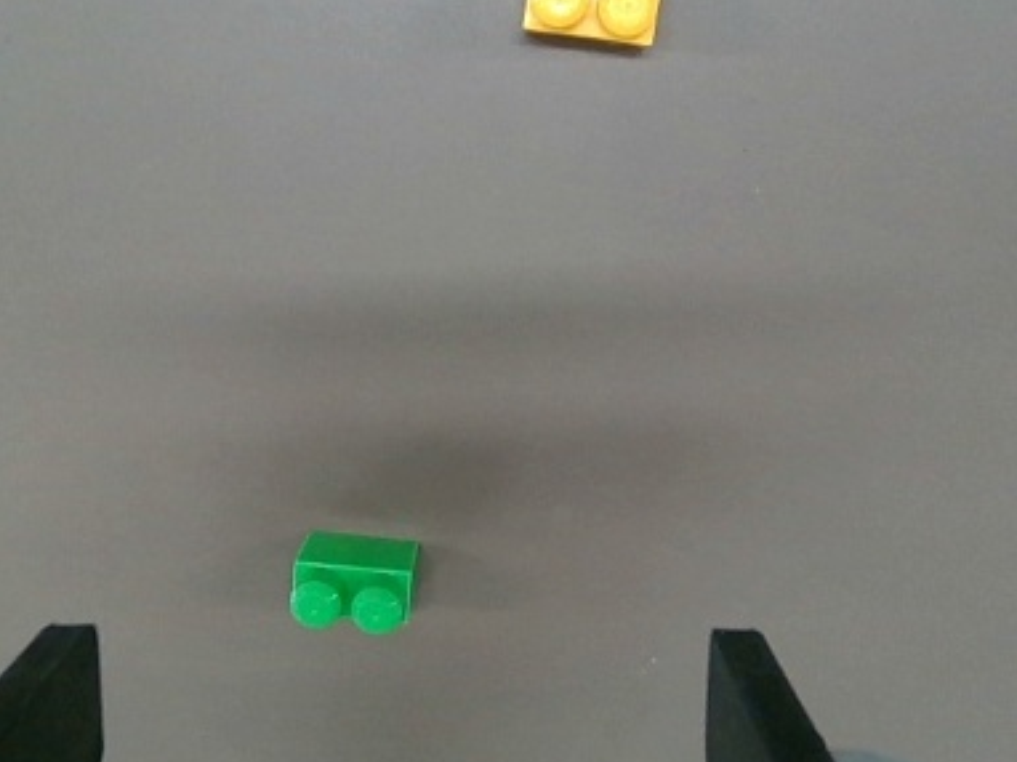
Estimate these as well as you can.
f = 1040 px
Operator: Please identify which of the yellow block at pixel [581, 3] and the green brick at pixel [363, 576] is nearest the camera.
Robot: The yellow block
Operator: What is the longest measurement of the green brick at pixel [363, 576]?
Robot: Approximately 64 mm
